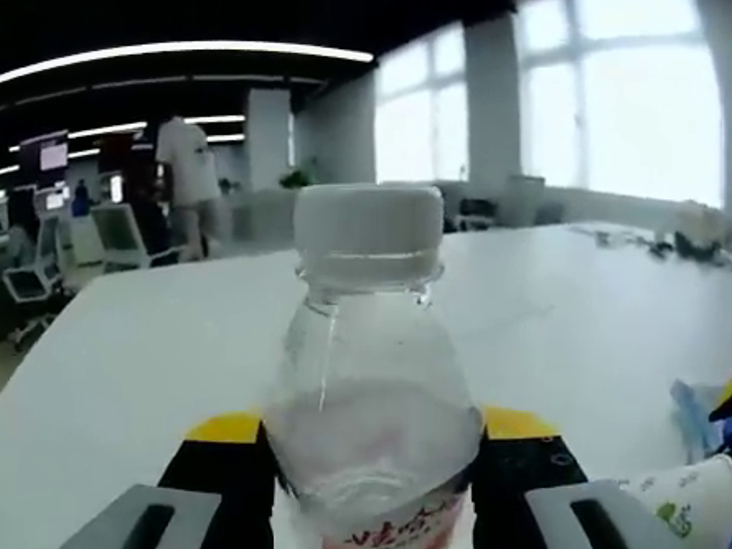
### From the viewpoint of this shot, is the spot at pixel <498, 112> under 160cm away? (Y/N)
N

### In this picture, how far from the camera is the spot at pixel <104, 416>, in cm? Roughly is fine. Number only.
22

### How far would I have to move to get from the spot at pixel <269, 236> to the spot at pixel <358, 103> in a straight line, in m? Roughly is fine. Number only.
3.41

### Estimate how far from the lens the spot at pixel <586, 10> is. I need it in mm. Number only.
1709

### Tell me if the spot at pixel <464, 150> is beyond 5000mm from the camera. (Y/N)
N

